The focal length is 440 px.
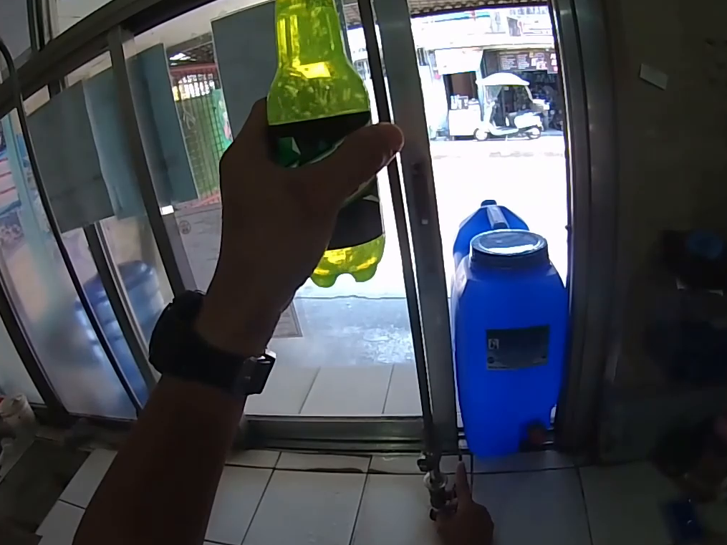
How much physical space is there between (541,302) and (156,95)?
2.383ft

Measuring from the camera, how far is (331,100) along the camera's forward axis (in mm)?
218

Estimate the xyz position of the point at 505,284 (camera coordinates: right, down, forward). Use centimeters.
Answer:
(20.7, 1.6, 62.4)

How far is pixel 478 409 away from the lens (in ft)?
2.332

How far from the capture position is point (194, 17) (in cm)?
61.5

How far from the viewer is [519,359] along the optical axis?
64.4 cm

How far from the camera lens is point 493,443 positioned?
0.725 m

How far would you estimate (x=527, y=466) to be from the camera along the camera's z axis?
735mm

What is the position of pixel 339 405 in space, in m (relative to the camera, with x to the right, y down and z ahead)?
(-0.059, 0.311, 1.001)

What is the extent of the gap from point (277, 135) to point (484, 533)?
0.619 meters

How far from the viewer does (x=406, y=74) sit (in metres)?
0.592

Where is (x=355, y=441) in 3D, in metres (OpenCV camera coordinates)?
(-0.018, 0.348, 0.862)

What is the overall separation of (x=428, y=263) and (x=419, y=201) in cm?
10.5

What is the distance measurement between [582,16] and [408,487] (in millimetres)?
826

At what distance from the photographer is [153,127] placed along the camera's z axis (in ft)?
2.209

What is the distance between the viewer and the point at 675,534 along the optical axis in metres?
0.468
